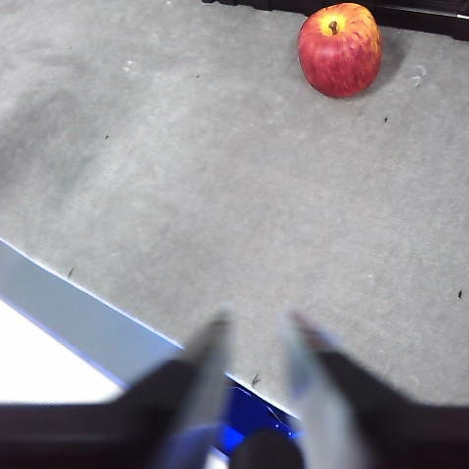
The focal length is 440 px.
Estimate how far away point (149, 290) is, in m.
0.399
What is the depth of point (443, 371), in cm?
30.1
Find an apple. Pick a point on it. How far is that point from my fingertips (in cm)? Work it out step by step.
Where the fingertips would meet: pixel (258, 317), depth ≈ 13.4 cm
Apple: pixel (341, 36), depth ≈ 36.0 cm
Ahead = object depth − fingertip depth = 36.0 − 13.4 = 22.6 cm
Right of the fingertips ≈ 6.7 cm
Down from the fingertips ≈ -18.6 cm
Total distance = √(ahead² + right² + down²) = √(22.6² + 6.7² + (-18.6)²) = 30.0 cm
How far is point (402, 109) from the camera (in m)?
0.390
